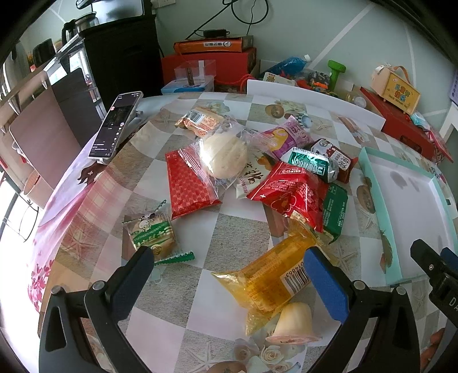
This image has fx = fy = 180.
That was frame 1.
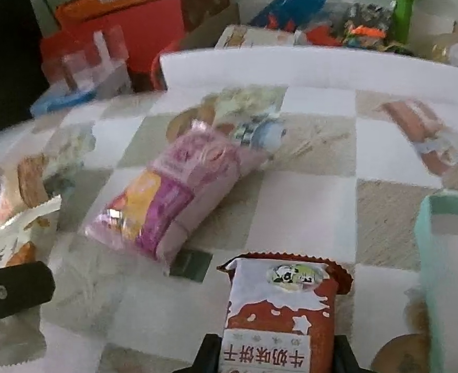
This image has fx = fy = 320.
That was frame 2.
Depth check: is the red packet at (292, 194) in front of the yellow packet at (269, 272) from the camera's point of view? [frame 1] no
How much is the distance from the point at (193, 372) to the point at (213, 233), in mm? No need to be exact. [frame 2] 107 millimeters
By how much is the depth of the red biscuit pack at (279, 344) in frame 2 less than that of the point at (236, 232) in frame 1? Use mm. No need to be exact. 98 millimeters
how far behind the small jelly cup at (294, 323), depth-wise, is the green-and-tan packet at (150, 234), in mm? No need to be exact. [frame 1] 58 millimeters
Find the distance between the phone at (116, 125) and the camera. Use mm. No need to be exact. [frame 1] 269 millimeters
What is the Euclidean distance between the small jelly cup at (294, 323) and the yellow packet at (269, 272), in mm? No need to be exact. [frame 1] 52 millimeters
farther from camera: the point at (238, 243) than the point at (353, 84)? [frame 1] no
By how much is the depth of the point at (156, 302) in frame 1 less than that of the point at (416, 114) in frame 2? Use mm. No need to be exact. 93 millimeters
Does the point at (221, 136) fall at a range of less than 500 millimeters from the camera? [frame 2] yes
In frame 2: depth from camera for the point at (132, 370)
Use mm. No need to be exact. 133 millimeters
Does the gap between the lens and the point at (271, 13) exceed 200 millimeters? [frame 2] yes
